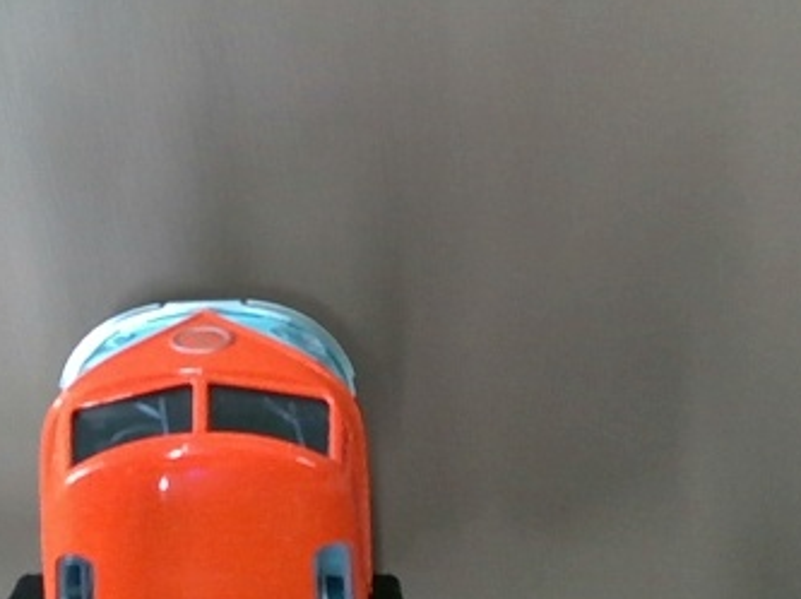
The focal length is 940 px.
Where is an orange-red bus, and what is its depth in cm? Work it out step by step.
Pixel: (205, 463)
Edge pixels: (44, 568), (371, 568)
Size in pixels = 371 − 44 = 327 px
Actual size ≈ 4.4 cm
Distance from the camera = focal length × actual size ÷ size in pixels = 940 × 4.4 ÷ 327 = 12.6 cm
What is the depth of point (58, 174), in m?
0.166
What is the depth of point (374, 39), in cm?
16.6
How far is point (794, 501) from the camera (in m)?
0.177
